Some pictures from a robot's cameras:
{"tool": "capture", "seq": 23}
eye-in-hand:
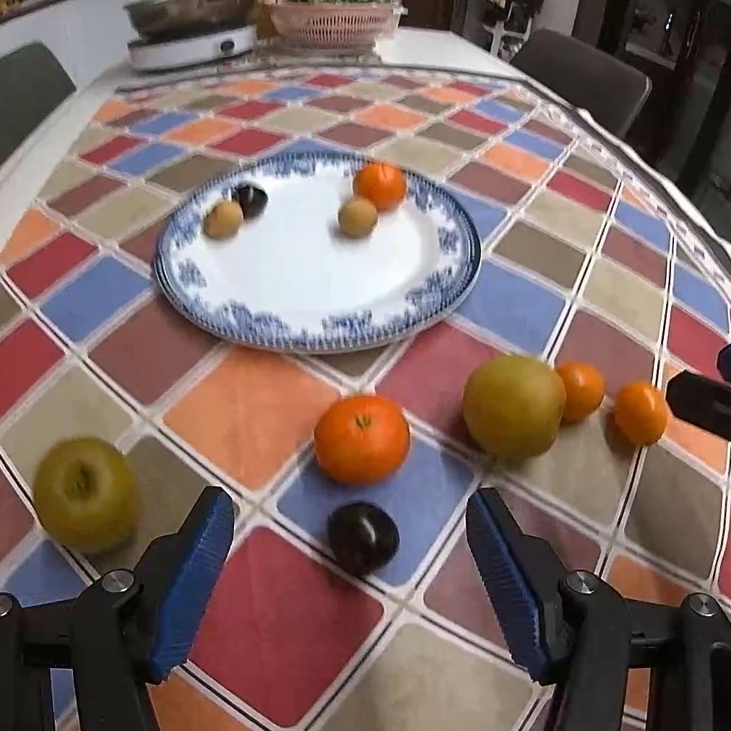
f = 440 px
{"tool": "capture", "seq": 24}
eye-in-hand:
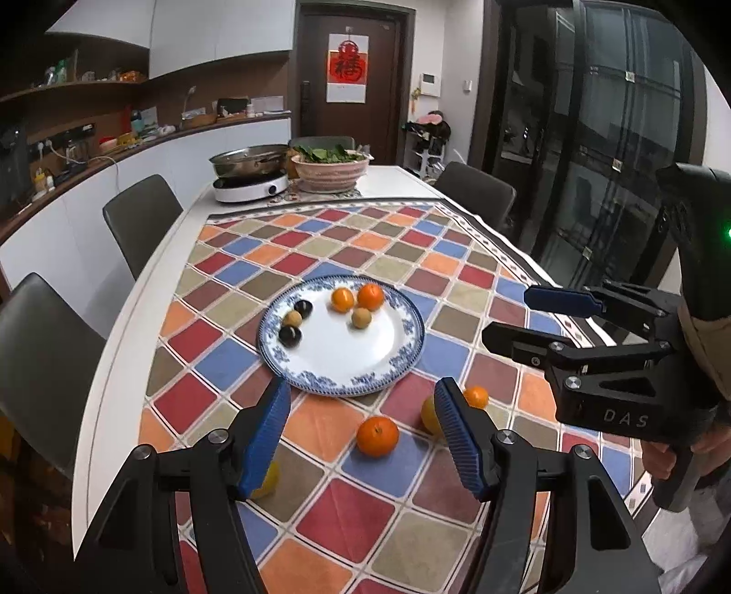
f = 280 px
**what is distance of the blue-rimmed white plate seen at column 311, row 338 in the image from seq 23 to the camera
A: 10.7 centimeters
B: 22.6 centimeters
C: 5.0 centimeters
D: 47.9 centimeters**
B

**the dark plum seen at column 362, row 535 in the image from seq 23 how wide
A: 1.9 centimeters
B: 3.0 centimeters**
B

